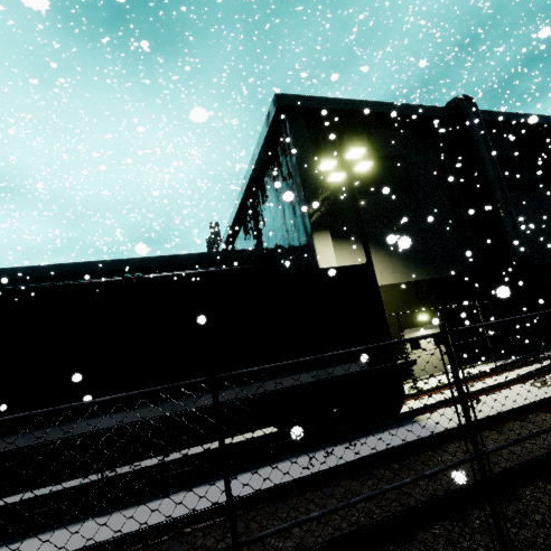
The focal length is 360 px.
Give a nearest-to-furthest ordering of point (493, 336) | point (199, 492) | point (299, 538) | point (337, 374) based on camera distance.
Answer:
point (299, 538) → point (199, 492) → point (337, 374) → point (493, 336)

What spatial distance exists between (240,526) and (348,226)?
1619 cm

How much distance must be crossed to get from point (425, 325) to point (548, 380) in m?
8.65

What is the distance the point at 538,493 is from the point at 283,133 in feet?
63.6

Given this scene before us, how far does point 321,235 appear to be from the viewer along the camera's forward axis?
58.8 feet

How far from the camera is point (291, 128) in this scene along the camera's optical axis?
758 inches

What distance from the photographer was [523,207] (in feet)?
76.6

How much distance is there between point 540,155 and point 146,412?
3077cm

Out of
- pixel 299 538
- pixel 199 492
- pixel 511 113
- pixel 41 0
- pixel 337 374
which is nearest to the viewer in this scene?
pixel 41 0

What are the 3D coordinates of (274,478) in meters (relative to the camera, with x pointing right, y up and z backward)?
(0.02, -3.76, -6.59)

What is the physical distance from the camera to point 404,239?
187 inches

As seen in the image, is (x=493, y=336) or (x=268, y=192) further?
(x=268, y=192)

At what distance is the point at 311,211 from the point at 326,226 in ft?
3.56

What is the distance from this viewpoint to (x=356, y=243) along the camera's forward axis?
62.2ft

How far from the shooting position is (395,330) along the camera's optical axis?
59.4 ft

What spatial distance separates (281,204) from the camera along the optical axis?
2306 cm

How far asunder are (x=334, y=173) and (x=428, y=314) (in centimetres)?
926

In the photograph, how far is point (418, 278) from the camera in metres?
19.4

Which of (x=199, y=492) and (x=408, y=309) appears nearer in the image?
(x=199, y=492)

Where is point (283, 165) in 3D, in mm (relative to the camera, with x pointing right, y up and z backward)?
(623, 6742, -21968)

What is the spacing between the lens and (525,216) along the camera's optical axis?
23.2 metres

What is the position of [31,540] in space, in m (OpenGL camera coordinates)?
(-3.86, -4.23, -5.89)
